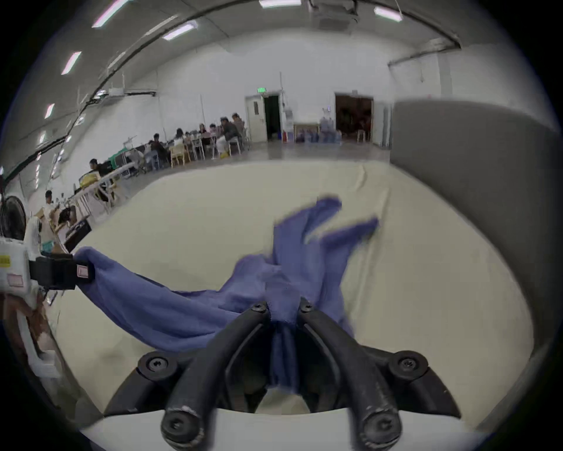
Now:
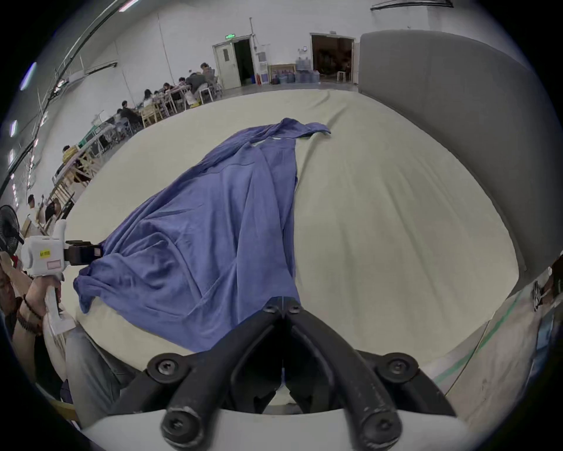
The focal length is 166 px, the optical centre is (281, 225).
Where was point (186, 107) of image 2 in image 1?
[215, 154]
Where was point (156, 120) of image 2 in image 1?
[184, 161]
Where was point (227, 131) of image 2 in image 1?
[266, 220]
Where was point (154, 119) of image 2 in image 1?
[182, 160]
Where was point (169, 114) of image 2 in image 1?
[198, 159]
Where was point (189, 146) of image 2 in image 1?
[219, 232]
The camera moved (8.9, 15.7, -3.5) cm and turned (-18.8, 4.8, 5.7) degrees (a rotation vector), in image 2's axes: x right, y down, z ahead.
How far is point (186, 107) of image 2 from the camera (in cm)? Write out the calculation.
Match in image 1: (215, 154)
Lens distortion: too large to triangulate
Estimated depth ≈ 357.6 cm
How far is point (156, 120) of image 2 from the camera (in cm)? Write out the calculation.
Match in image 1: (184, 161)
Lens distortion: too large to triangulate
Estimated depth ≈ 342.7 cm
